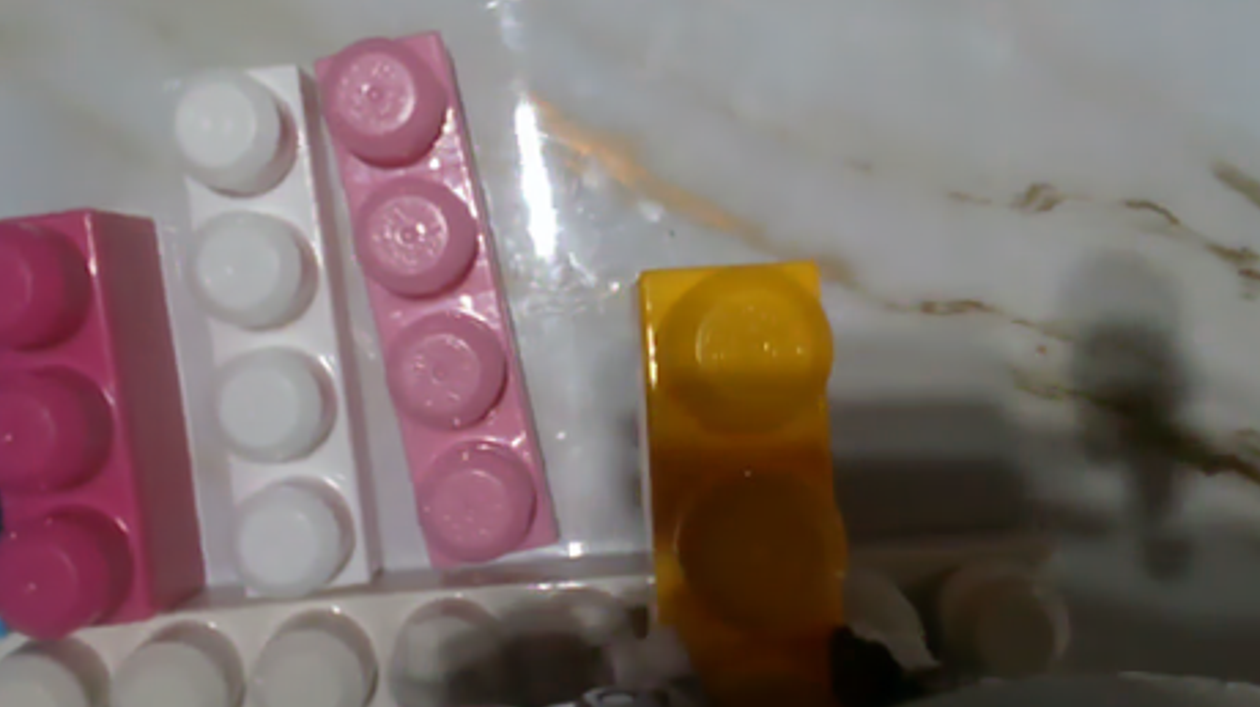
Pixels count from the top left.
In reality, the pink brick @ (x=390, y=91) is 30 mm wide.
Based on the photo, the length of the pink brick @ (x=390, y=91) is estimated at 120 mm.
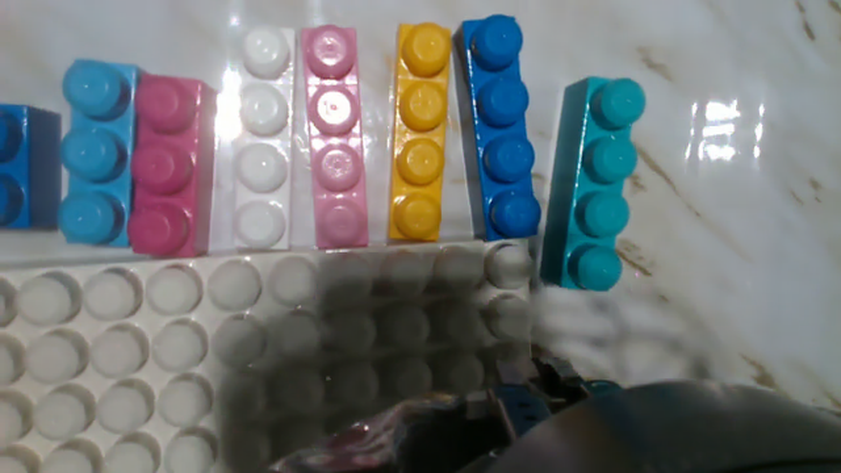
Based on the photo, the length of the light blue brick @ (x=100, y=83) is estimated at 90 mm.
